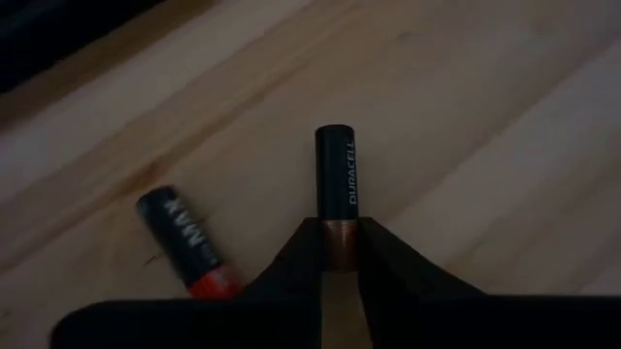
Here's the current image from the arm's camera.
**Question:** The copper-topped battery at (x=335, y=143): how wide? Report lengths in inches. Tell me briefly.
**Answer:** Approximately 0.5 in.

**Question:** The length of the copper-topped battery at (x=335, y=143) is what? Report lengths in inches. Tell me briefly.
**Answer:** 1.9 in or so.

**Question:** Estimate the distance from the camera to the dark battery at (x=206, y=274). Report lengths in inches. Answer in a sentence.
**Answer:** Its depth is about 3.9 in.

